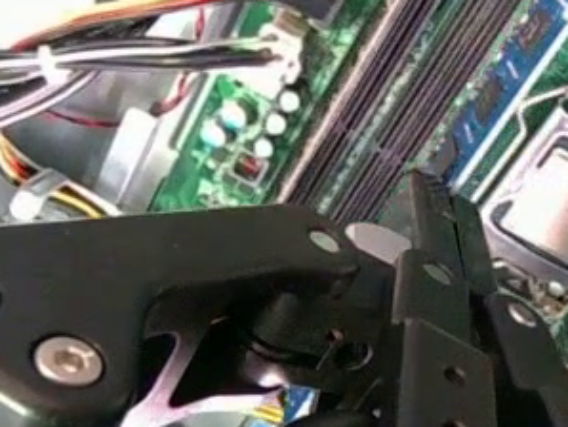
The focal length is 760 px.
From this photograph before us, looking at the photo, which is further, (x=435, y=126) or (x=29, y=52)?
(x=435, y=126)

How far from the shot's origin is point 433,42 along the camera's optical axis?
0.748 feet

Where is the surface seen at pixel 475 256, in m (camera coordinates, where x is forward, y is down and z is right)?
(0.143, 0.008, 0.037)

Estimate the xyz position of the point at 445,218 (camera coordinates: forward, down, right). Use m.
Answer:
(0.154, 0.001, 0.033)

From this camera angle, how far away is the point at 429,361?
93 millimetres

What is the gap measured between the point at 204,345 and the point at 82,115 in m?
0.18

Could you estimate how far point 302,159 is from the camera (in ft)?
0.78

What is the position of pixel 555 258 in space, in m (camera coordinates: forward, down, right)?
(0.249, 0.015, 0.093)

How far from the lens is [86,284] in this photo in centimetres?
8.8

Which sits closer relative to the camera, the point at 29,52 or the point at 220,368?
the point at 220,368

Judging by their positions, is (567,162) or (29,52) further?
(567,162)

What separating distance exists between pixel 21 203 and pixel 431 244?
14.8 centimetres

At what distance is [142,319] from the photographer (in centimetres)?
8.7

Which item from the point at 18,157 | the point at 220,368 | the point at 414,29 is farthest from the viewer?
the point at 18,157

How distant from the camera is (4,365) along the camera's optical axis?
73mm

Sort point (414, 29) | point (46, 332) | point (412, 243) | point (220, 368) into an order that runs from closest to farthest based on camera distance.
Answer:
point (46, 332)
point (220, 368)
point (412, 243)
point (414, 29)

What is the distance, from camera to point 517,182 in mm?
240

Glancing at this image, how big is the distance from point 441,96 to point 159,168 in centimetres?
10.2

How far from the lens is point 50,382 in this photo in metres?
0.07

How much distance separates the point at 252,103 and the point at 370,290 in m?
0.14

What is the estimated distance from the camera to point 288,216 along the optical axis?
122 mm

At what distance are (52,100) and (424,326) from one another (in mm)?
141

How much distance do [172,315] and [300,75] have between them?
0.15 m
